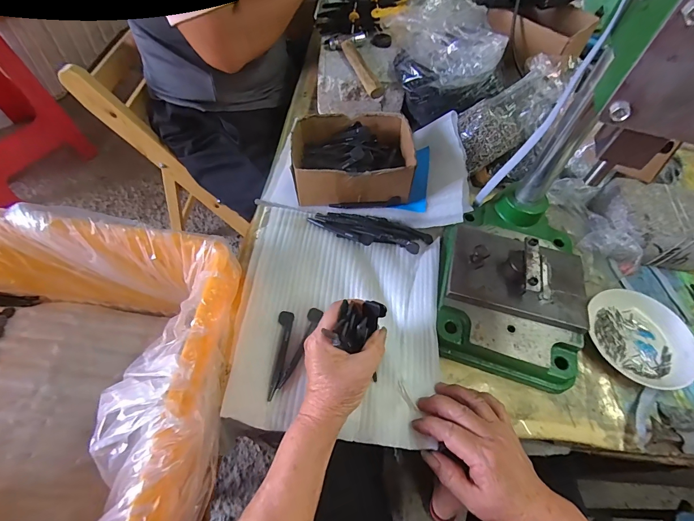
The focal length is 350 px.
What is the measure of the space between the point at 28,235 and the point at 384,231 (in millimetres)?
424

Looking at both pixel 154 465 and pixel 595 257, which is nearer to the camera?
pixel 154 465

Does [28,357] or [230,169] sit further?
[230,169]

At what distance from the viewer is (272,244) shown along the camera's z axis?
46.0 centimetres

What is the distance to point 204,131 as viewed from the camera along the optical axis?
0.681 m

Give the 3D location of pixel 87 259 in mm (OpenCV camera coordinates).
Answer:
(-315, -1, 429)

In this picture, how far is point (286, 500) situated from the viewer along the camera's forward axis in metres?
0.264

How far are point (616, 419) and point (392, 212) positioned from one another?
34.1 cm

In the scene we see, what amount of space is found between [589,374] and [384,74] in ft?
1.625

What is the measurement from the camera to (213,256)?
0.404m

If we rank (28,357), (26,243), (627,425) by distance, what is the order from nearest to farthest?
(627,425) → (26,243) → (28,357)

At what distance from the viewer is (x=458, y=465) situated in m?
0.319

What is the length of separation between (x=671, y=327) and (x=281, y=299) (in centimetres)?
45.7

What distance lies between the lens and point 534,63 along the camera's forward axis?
0.456 m

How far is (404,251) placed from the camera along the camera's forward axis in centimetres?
46.5

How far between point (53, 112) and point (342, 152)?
103.8 cm

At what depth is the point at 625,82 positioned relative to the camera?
213 millimetres

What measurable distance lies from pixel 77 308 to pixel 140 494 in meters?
0.393

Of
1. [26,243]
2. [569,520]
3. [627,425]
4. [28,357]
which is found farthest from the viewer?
[28,357]

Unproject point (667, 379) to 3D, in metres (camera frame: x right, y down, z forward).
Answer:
(0.348, 0.129, 0.384)

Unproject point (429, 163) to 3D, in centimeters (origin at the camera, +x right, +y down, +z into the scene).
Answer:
(12.3, -14.4, 52.7)

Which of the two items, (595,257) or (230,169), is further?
(230,169)

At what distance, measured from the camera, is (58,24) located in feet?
3.937
